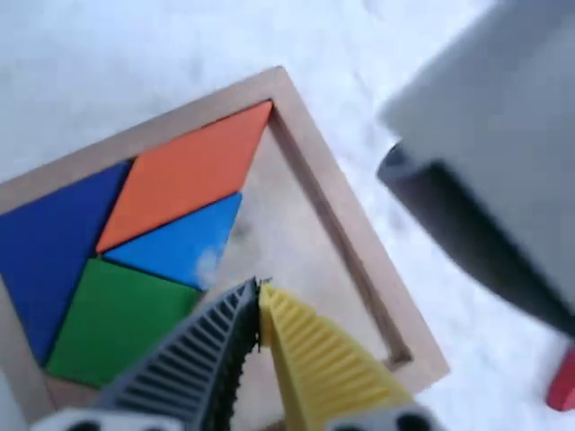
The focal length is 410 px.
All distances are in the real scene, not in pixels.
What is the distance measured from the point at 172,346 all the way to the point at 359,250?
75 millimetres

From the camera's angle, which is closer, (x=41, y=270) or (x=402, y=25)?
(x=41, y=270)

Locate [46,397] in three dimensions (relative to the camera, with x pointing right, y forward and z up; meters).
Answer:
(-0.074, 0.131, -0.060)

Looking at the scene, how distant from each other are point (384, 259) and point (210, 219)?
2.48 inches

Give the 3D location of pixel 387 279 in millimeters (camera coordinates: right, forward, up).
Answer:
(39, 144, -24)

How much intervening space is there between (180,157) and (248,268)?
0.148 feet

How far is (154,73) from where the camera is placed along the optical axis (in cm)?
15.1

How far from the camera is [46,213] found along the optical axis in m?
0.13

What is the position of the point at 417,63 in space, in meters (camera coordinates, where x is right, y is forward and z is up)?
(0.054, 0.160, 0.057)

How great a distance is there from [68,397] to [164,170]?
0.259 feet

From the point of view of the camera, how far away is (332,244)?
14.8 cm

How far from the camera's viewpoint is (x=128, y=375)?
0.09 m

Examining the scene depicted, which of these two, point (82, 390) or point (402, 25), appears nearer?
point (82, 390)

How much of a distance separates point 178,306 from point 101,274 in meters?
0.03

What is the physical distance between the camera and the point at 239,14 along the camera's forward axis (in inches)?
6.10

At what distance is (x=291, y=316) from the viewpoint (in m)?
0.10

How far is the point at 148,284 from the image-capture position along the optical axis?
13.3 centimetres

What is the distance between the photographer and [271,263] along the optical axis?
0.478 ft

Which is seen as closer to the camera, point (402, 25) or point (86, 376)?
point (86, 376)

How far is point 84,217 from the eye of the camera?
0.14 meters

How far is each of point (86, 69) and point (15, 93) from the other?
0.03 metres
